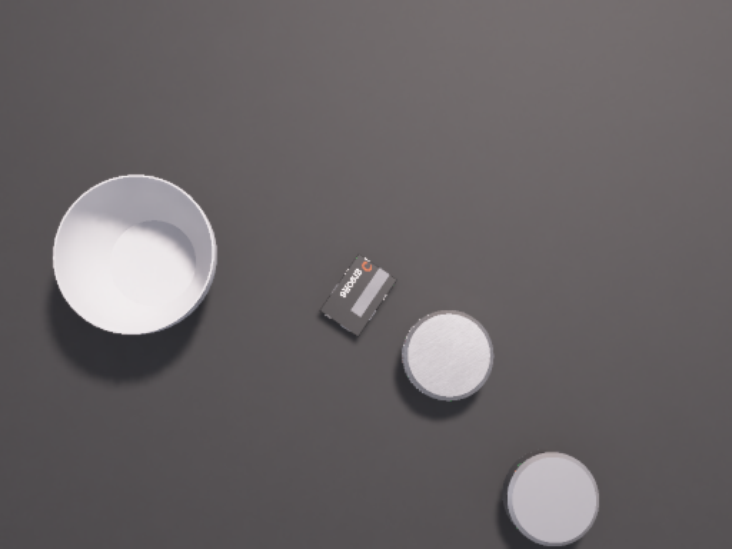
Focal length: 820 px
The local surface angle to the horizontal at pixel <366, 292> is 0°.
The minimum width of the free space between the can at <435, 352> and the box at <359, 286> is 3.8 centimeters.
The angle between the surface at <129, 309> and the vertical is 44°.
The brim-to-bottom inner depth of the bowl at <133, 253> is 6.8 centimeters.
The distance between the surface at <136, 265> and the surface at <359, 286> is 22.1 centimeters.
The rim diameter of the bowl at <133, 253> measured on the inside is 14.2 centimeters.
